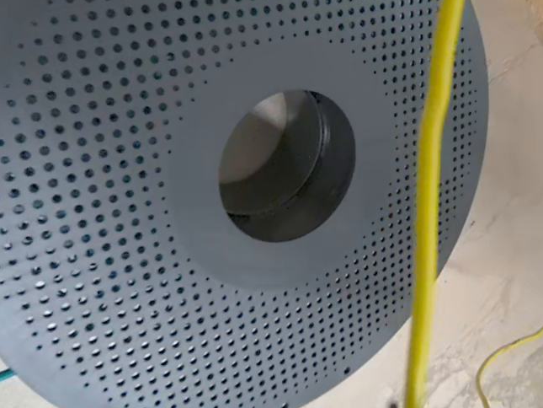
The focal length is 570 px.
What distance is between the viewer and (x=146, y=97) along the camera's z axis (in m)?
0.18

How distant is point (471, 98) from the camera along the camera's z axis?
0.24 meters

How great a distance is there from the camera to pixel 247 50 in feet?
0.62

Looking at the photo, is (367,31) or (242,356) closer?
(367,31)

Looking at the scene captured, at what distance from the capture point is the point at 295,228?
233mm

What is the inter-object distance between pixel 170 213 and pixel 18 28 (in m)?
0.07

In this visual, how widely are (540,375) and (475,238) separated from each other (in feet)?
0.58

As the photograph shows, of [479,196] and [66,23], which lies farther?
[479,196]

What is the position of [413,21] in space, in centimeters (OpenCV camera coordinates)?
(5.5, -6.7, 21.0)

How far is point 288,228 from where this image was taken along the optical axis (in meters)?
0.23

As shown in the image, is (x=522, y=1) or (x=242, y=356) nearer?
(x=242, y=356)

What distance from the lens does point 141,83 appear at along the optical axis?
17.9 cm

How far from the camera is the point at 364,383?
1.204ft

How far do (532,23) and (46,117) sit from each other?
0.28 metres

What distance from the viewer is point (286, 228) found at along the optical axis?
9.21 inches

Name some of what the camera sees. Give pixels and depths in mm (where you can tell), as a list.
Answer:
- grey perforated spool (125, 130): 182 mm
- yellow cable (449, 8)

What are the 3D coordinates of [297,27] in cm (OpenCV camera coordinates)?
(0.9, -5.7, 19.2)

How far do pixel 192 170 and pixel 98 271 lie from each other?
3.9cm
